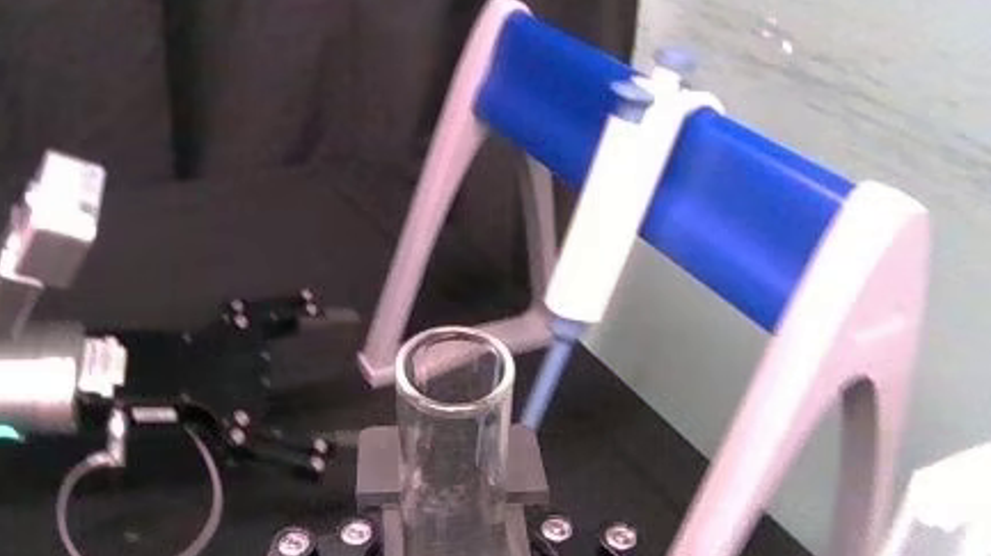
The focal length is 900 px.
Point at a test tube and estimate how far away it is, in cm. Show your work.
Location: (454, 369)
Edge pixels: (401, 482), (504, 482)
Apparent size = 504 − 401 = 103 px
Actual size ≈ 1.6 cm
Depth = focal length × actual size / apparent size = 900 × 1.6 / 103 = 14.0 cm
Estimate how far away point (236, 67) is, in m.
0.879
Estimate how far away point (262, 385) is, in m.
0.470
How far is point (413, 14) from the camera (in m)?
0.907
